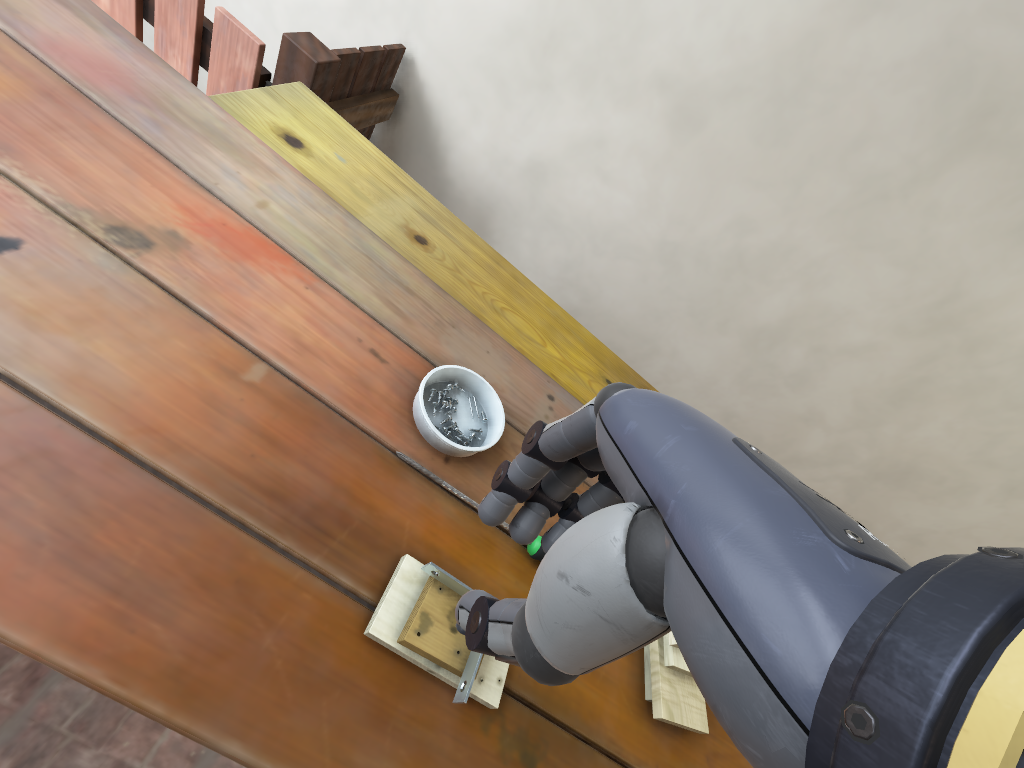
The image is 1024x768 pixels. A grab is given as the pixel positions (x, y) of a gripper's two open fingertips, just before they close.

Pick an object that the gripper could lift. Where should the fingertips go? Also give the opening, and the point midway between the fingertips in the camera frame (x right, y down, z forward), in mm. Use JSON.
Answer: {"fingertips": [[403, 420], [465, 416]], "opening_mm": 69, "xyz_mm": [-74, 34, 427]}

